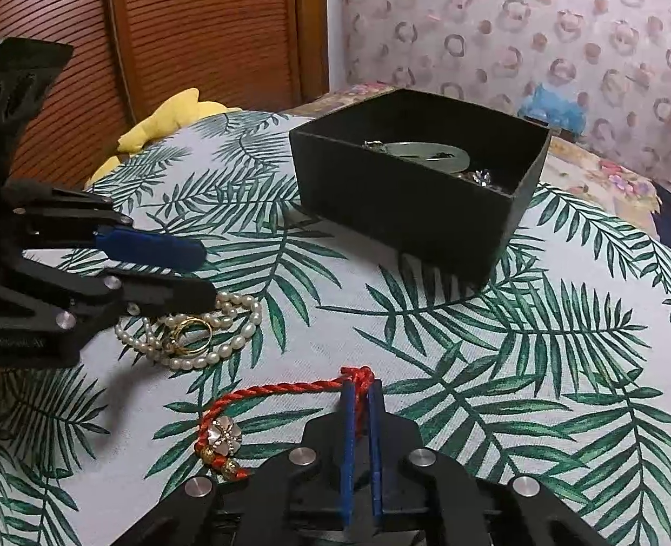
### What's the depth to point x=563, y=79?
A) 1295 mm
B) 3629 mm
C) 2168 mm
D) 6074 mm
A

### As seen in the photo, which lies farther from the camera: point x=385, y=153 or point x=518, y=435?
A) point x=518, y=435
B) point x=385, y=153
B

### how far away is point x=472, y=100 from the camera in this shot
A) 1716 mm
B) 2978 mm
A

